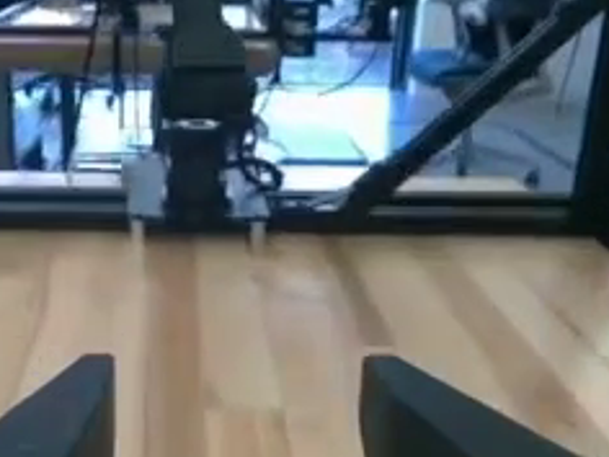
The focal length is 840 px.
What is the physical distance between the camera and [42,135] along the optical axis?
2.474 metres

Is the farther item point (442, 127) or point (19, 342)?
point (442, 127)

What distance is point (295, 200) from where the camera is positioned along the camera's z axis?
77.6cm

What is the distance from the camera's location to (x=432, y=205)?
0.816 meters

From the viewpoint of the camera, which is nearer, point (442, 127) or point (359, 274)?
point (359, 274)

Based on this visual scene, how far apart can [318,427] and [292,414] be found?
18 millimetres

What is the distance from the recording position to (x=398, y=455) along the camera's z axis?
0.096 metres

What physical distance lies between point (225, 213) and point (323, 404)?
288 millimetres

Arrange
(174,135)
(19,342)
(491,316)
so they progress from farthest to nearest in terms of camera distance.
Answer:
1. (174,135)
2. (491,316)
3. (19,342)

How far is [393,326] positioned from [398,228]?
0.192m

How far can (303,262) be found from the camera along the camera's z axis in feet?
2.302

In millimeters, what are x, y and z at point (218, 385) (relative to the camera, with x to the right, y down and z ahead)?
(-54, 96, 505)

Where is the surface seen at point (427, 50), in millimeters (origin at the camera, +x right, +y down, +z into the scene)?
(509, -767, 3769)

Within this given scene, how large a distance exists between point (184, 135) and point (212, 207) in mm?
69

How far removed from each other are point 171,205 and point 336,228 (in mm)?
150

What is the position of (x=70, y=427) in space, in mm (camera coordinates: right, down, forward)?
(-23, 20, 79)

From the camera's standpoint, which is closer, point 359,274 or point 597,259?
point 359,274

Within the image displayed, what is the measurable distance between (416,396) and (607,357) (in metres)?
0.527

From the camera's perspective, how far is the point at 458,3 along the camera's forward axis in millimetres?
3587

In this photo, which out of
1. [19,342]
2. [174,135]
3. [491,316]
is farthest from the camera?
[174,135]

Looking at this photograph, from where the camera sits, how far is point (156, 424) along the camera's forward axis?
459mm

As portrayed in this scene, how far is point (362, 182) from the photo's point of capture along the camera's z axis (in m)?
0.768

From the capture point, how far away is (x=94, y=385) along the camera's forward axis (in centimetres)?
9.2
